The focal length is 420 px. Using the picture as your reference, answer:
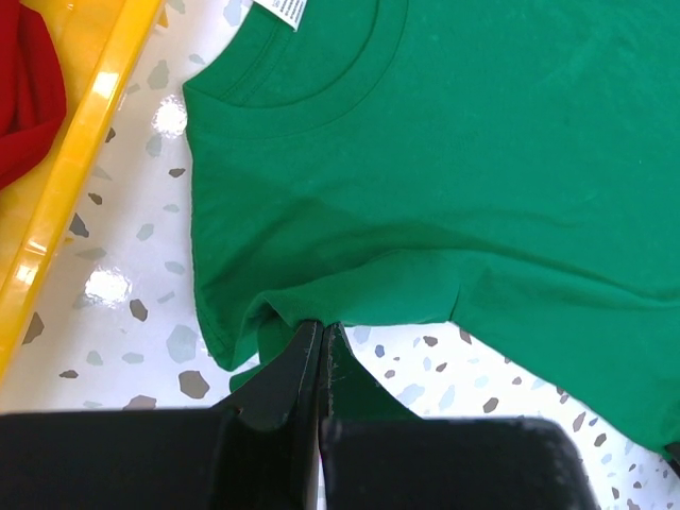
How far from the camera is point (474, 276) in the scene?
12.22 inches

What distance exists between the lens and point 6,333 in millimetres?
169

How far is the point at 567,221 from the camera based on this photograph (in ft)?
1.111

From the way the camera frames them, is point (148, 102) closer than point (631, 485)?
Yes

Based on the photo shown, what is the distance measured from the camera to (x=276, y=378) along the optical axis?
0.090 meters

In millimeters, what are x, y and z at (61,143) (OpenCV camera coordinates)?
(-148, -59, 212)

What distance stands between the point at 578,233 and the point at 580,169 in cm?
5.2

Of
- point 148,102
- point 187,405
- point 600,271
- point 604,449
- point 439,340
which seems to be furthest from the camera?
point 604,449

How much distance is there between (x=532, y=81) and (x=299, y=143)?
188 mm

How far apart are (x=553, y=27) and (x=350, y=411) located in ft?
1.138

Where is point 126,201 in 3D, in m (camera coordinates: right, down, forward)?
(-0.124, -0.032, 0.231)

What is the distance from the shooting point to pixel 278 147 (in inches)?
10.07

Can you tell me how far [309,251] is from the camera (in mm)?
273

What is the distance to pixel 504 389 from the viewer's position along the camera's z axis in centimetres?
34.4

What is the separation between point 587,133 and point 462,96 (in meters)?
0.122

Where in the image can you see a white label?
(284, 9)

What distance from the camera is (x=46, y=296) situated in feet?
0.737

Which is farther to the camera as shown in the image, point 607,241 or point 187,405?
point 607,241
